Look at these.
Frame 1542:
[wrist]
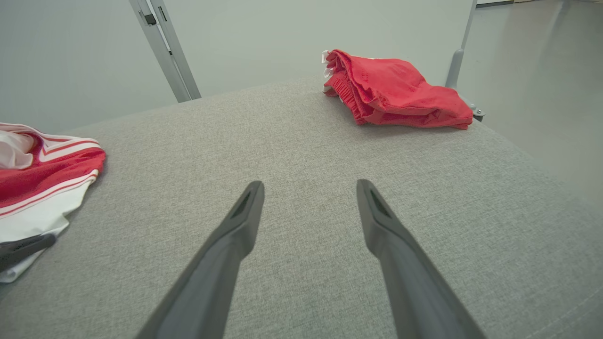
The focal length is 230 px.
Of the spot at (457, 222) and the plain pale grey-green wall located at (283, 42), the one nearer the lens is the spot at (457, 222).
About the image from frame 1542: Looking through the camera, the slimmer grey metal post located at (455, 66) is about 89.2 cm away.
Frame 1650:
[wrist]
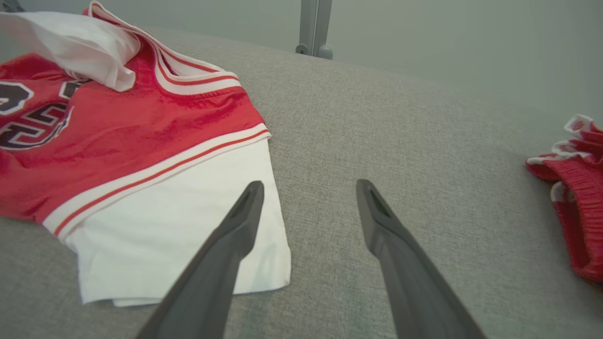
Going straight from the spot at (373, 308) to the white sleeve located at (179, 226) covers 12.8 cm.
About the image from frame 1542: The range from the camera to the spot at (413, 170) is 22.5 cm.
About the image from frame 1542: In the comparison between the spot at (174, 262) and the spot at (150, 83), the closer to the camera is the spot at (174, 262).
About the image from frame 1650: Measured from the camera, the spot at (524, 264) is 15.8 cm away.
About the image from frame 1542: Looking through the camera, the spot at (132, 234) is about 19.8 cm away.
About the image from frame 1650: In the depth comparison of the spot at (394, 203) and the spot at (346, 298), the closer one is the spot at (346, 298).
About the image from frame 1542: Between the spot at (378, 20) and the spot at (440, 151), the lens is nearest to the spot at (440, 151).
